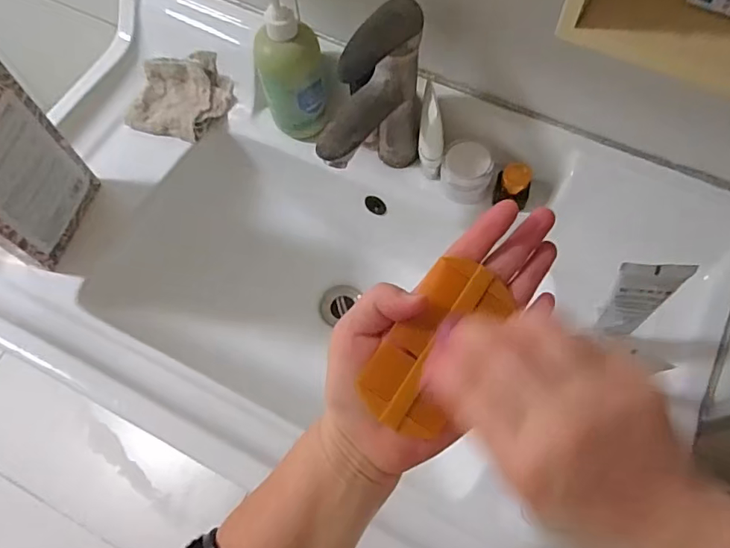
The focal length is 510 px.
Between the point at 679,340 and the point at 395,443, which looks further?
the point at 679,340

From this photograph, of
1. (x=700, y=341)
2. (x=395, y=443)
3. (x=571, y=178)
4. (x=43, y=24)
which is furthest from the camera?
(x=43, y=24)

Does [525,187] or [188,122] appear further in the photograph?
[188,122]

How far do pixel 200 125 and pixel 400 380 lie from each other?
48.7 cm

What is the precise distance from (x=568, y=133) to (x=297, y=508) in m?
0.456

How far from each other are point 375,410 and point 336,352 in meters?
0.039

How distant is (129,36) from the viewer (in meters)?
0.677

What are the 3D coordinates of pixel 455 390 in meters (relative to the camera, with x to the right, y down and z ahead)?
(0.044, 0.057, 0.240)

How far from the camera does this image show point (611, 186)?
533 millimetres

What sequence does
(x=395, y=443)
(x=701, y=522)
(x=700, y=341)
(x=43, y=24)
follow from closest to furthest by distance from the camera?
(x=701, y=522) < (x=395, y=443) < (x=700, y=341) < (x=43, y=24)

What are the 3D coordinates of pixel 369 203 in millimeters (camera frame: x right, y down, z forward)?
(8, -84, 637)

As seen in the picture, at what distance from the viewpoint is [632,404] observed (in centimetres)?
20.7

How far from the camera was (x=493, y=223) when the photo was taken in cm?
29.0

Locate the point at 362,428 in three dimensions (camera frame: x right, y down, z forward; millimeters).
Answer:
(-1, 86, 278)

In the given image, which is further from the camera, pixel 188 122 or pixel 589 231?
pixel 188 122

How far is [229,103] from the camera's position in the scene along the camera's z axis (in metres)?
0.663

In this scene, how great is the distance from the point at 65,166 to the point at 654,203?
0.619 m

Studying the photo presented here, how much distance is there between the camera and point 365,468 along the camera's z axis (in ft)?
0.923

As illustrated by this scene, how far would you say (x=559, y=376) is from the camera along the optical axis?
0.688 ft

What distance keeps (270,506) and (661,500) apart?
0.197 metres

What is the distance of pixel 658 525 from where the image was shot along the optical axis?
20.3 centimetres

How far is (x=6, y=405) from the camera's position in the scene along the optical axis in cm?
128.5

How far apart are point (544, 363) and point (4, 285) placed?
58.6cm
